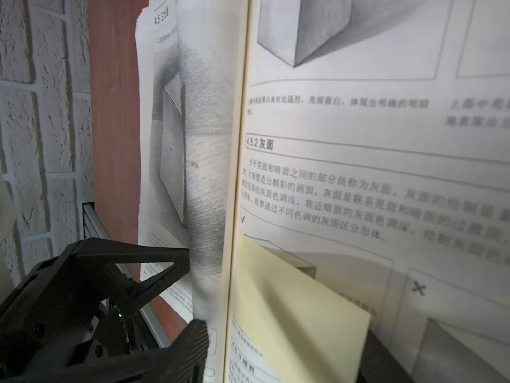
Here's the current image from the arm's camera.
Q1. Against the sticky note, is the page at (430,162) positioned right or left in this shot?
A1. right

Q2. with the sticky note as reference, is the page up or down in the image
A2. up

Q3. Looking at the sticky note, would the page have to come closer to the camera or go farther from it to end up there?
A3. farther

